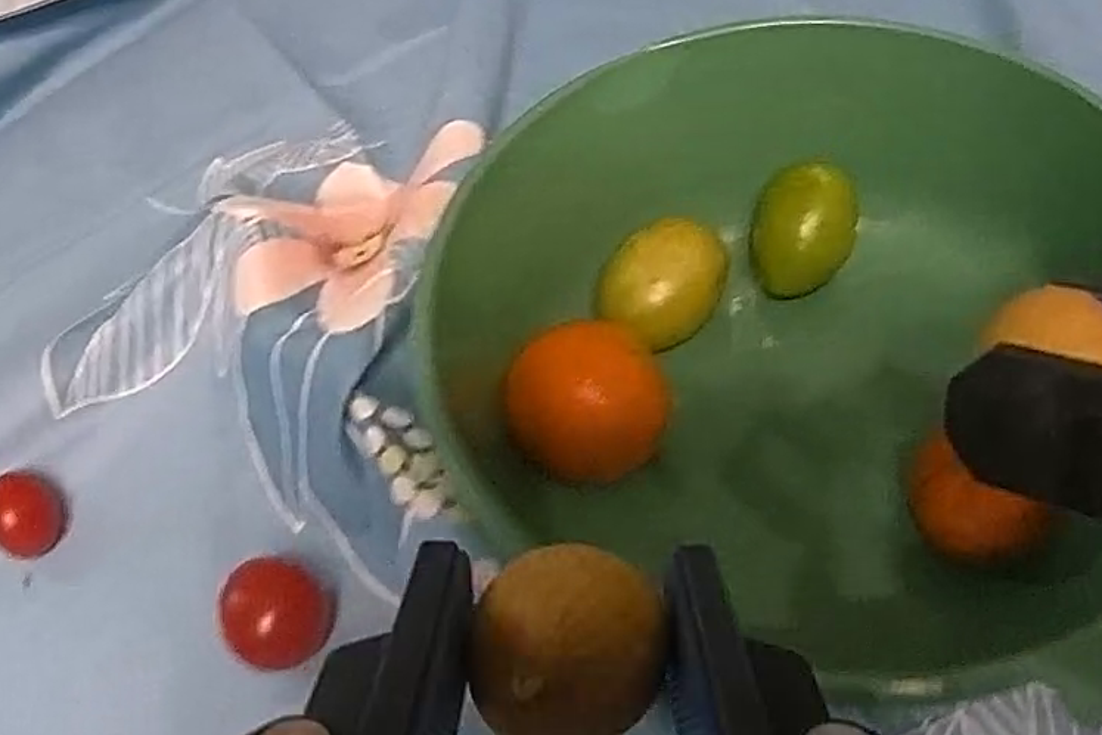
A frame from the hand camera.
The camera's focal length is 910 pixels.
(1) How much jaw opening does the orange fruit at pixel (587,402) require?
Solution: 4.5 cm
(2) closer one? the orange fruit at pixel (587,402) / the brownish-yellow round fruit at pixel (571,622)
Solution: the brownish-yellow round fruit
(3) Give the depth of the green bowl relative to the camera.
Solution: 26.1 cm
